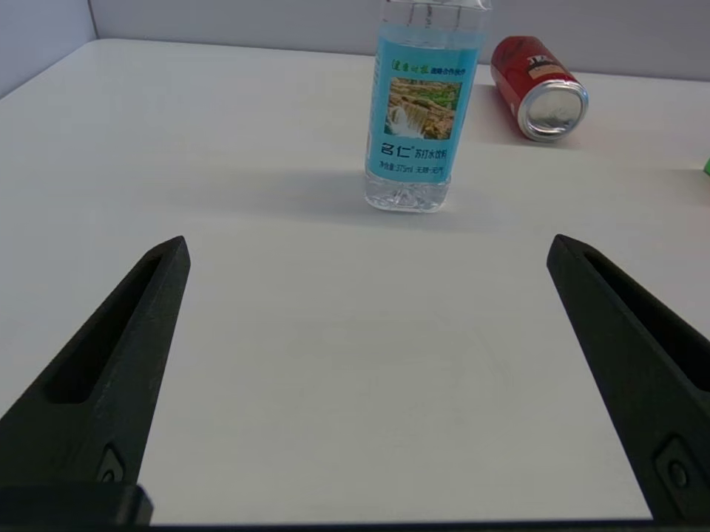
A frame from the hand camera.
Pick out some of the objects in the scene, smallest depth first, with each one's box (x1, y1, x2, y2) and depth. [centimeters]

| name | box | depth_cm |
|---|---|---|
| clear plastic water bottle | [365, 0, 490, 212] | 25.8 |
| red soda can | [490, 36, 589, 141] | 39.8 |

